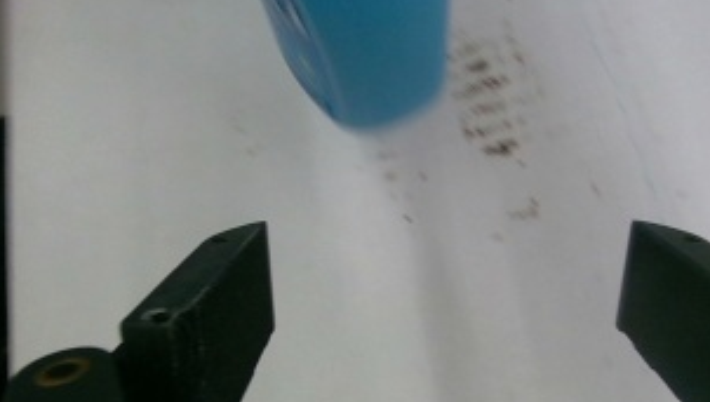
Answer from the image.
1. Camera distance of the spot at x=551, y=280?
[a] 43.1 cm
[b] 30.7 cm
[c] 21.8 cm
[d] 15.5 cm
c
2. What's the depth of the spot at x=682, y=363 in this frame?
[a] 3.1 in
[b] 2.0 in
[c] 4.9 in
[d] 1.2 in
a
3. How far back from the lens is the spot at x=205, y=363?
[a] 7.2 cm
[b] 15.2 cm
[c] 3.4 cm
a
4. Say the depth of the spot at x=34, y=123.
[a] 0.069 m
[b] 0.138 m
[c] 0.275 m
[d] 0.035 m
c
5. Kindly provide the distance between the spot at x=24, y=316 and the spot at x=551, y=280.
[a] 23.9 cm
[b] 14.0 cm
a
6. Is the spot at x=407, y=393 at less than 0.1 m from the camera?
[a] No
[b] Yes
a
